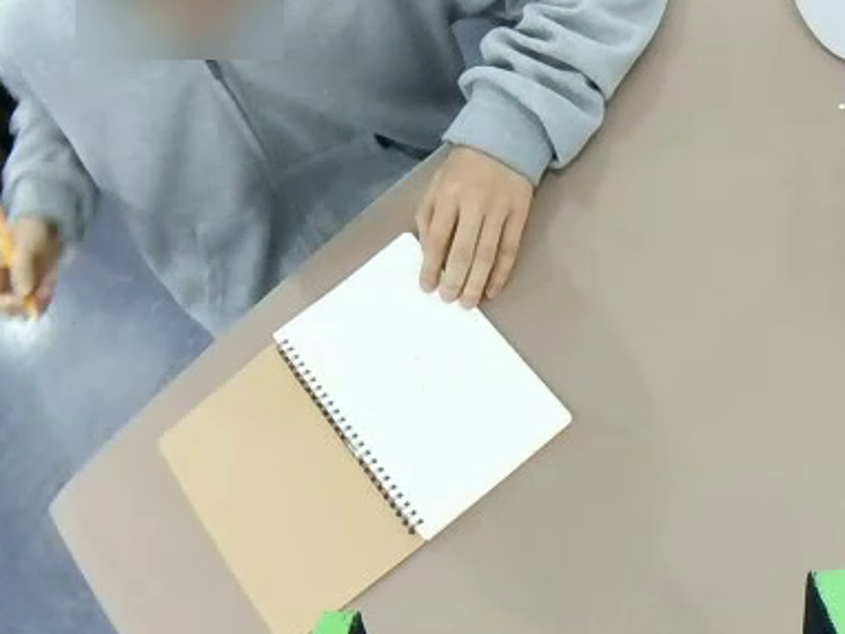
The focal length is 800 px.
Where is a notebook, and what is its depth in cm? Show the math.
Pixel: (358, 435)
Edges: (216, 542), (493, 327)
Apparent size = √((493 - 216)² + (542 - 327)²) = 351 px
Real size ≈ 27.9 cm
Depth = focal length · real size / apparent size = 800 · 27.9 / 351 = 63.6 cm
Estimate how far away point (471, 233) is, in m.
0.597
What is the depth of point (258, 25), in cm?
57.7
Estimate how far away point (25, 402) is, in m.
1.638
